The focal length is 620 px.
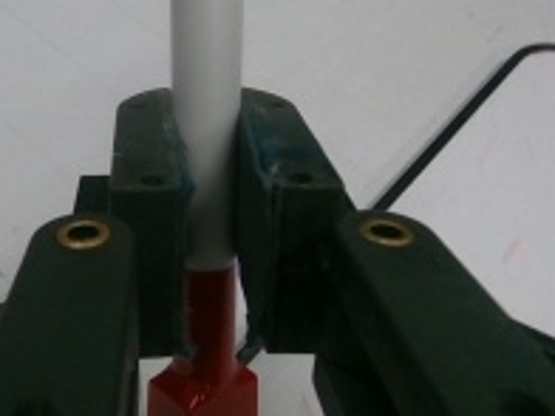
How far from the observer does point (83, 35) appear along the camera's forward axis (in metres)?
0.188

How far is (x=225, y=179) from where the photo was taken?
4.00 inches

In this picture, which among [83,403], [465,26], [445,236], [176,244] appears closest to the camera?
[83,403]

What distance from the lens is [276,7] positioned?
8.49 inches

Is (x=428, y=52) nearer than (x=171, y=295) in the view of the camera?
No

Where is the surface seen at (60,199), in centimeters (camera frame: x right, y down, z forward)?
(-5.5, -0.2, 14.8)

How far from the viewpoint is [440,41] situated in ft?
0.721

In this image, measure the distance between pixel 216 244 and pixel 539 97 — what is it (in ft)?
0.458

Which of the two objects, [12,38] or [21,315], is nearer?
[21,315]

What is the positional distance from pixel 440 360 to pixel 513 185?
12.8 centimetres

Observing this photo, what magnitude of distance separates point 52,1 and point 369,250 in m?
0.166

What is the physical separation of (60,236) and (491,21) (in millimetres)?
202

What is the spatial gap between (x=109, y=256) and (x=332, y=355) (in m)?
0.033

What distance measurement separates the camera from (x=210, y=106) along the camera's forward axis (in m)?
0.098

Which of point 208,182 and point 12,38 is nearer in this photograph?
point 208,182

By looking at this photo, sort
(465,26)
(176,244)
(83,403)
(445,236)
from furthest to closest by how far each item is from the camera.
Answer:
1. (465,26)
2. (445,236)
3. (176,244)
4. (83,403)

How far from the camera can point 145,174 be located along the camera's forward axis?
82 millimetres

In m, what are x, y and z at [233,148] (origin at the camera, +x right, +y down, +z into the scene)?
(-0.007, -0.010, 0.102)

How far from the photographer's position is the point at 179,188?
3.16 inches

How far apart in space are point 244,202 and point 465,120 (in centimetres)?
11.3

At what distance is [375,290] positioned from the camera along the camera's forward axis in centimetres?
6.9

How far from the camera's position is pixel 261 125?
98 millimetres

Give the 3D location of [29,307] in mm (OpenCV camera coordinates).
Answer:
(-25, 10, 60)
